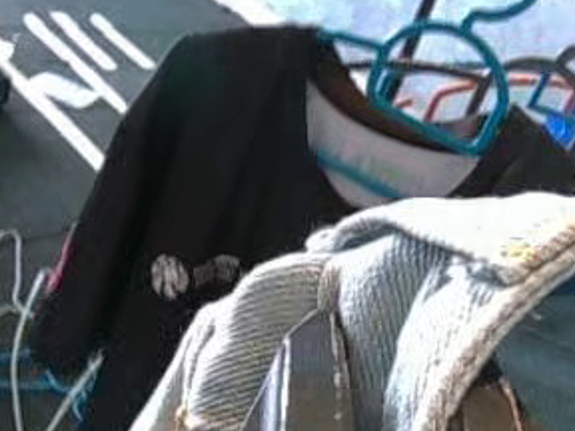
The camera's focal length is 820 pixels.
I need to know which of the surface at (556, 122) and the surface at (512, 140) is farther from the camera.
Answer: surface at (556, 122)
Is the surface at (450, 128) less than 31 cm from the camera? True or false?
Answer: False
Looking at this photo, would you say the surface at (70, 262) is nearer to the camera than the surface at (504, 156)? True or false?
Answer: False
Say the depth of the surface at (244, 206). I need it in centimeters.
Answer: 49.9
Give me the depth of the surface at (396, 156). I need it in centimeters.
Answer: 44.4
